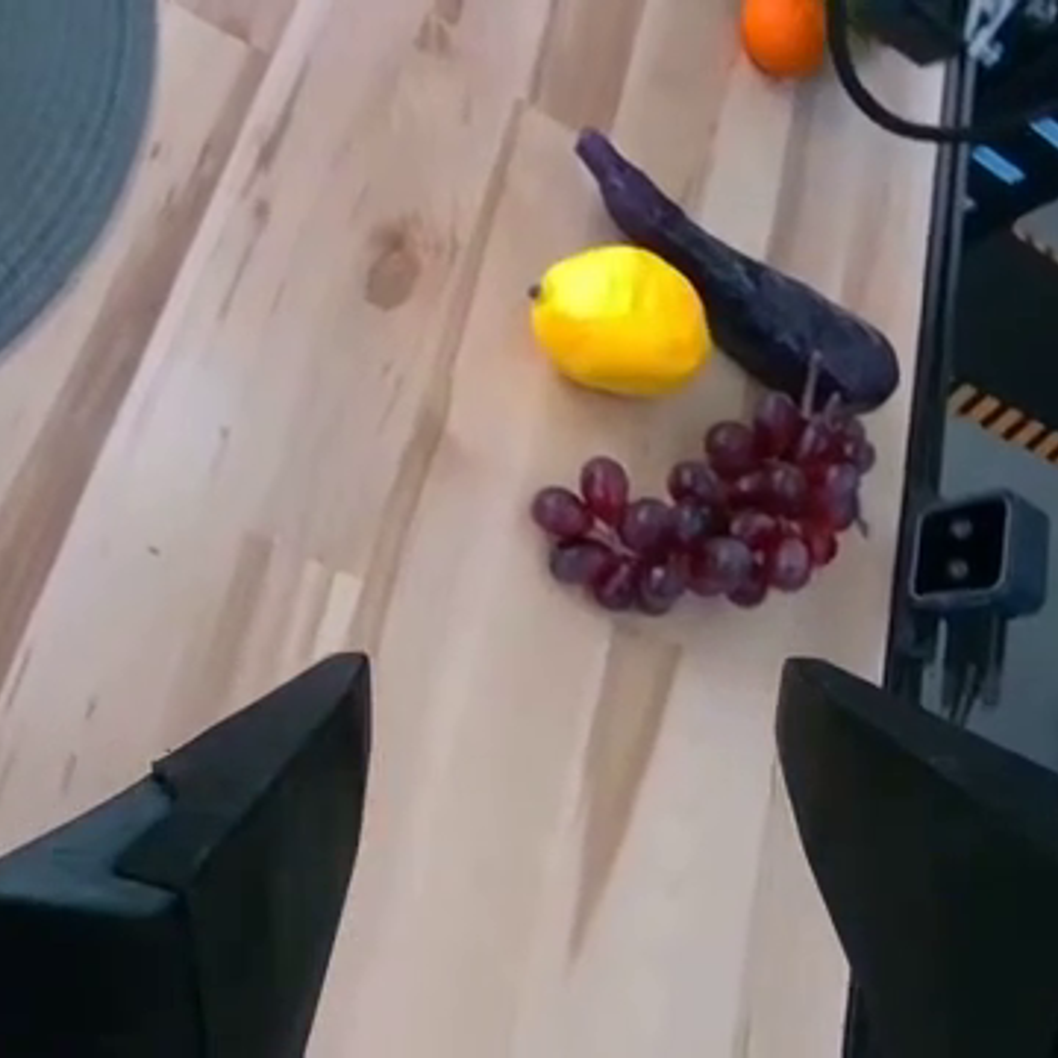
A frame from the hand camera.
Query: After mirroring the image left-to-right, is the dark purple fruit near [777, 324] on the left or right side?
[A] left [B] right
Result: [A]
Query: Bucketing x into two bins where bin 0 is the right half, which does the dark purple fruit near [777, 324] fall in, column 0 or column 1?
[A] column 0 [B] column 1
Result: [A]
